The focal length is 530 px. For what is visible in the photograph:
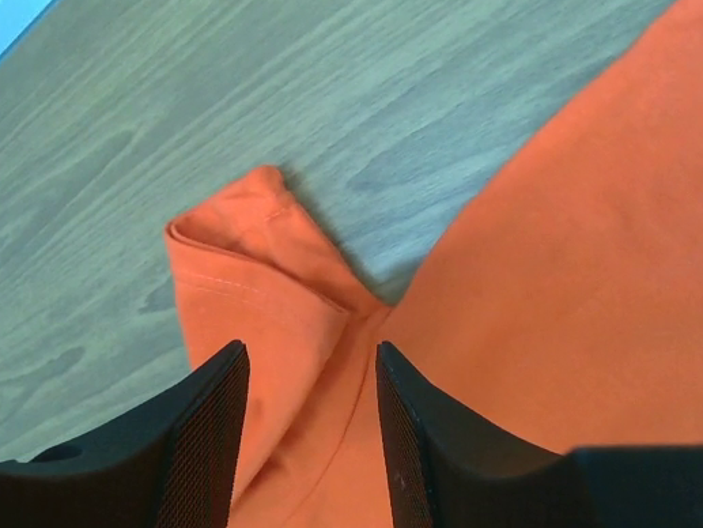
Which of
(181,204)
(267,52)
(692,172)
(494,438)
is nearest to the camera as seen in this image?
(494,438)

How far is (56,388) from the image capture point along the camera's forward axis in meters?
0.282

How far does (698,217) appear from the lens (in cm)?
15.0

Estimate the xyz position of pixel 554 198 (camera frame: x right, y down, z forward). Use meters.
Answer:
(0.061, -0.020, 0.163)

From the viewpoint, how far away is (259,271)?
19.8 centimetres

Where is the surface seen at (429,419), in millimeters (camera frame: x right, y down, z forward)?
(13, 26, 87)

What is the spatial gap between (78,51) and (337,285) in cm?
16.6

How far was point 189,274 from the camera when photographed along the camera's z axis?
0.208 meters

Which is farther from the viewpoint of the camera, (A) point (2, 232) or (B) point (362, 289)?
(A) point (2, 232)

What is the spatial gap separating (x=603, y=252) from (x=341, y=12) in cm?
11.7

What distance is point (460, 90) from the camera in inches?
6.83

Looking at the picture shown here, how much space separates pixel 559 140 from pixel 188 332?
15.7 cm

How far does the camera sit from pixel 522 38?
0.164 metres

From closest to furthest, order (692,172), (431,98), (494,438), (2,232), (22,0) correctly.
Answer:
1. (494,438)
2. (692,172)
3. (431,98)
4. (22,0)
5. (2,232)

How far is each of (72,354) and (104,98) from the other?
0.432 ft

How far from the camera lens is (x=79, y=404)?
27.6 cm

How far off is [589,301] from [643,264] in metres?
0.018

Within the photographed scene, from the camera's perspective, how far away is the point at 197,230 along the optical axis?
8.23 inches

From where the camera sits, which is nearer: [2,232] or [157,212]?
[157,212]

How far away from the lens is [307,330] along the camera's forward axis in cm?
19.2

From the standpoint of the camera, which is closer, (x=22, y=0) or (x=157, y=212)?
(x=157, y=212)

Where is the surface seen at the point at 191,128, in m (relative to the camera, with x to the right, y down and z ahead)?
(-0.067, -0.056, 0.220)
